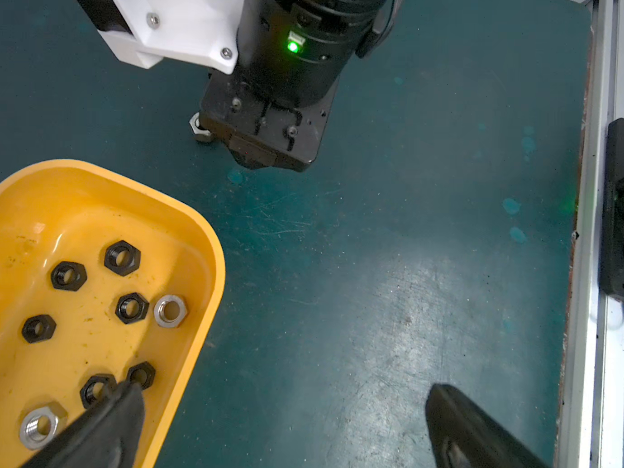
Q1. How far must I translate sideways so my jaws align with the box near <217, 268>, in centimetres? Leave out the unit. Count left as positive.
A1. 4.4

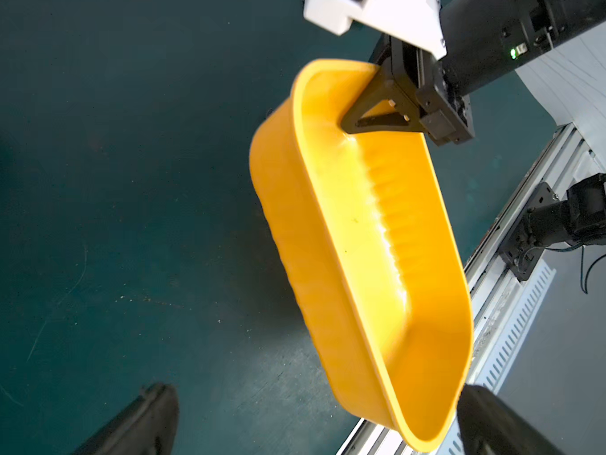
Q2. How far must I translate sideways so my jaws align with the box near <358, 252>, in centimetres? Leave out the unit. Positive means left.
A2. -3.7

